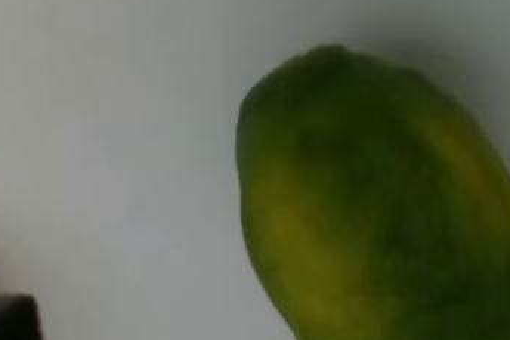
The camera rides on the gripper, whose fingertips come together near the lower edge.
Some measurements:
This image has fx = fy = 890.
Which way is the green fruit from the fingertips, left or right, and how far?
right by 0.004 m
How much distance separates the camera from the green fruit?
[A] 0.293 m
[B] 0.077 m
[C] 0.121 m
[D] 0.188 m
D
